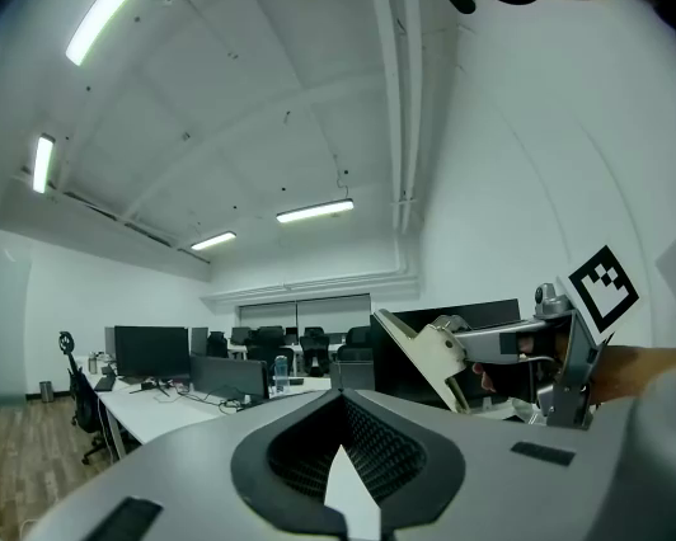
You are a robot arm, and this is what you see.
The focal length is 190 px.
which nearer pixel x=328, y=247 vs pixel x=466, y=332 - pixel x=466, y=332
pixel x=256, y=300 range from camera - 4.43 metres
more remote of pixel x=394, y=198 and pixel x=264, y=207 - pixel x=264, y=207
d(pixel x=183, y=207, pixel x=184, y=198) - 0.30 metres
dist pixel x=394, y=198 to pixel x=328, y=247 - 1.87 metres
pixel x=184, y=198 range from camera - 2.90 metres
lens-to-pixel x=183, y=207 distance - 3.10 metres
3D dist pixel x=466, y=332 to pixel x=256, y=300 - 4.81 metres
